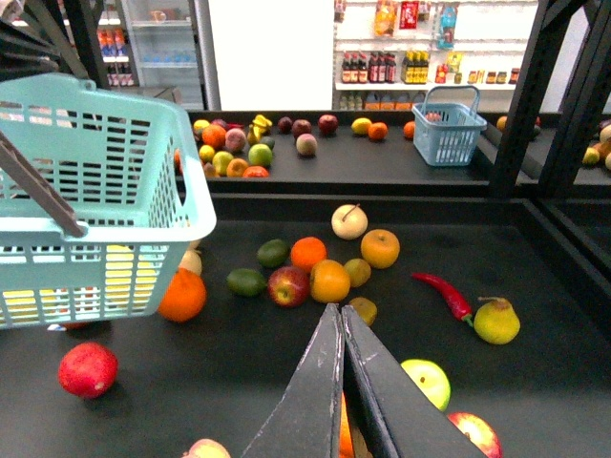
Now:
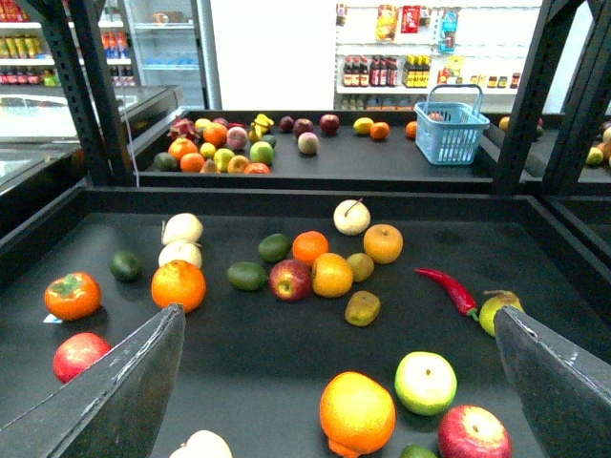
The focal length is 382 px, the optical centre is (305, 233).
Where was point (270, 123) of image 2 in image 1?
[269, 124]
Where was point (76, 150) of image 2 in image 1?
hidden
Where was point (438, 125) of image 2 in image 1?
[436, 127]
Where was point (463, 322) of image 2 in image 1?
[458, 328]
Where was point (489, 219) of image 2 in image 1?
[485, 223]
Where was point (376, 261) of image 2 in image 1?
[373, 267]
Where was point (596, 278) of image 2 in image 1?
[588, 283]
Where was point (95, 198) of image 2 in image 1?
hidden
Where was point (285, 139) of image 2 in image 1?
[284, 140]
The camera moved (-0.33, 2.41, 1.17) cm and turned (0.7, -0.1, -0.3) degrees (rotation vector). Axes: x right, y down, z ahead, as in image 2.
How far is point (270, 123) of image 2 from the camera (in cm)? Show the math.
Match in image 1: (269, 124)
Lens distortion: small
Without the rotation = (269, 124) rotated by (-0.7, 0.1, 0.3) degrees = (270, 129)
Parallax in y = 129 - 123 = 6 px, too small to triangulate
Depth ≈ 179.2 cm
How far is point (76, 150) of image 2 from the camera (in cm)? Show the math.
Match in image 1: hidden, so can't triangulate
Depth ≈ 104.5 cm
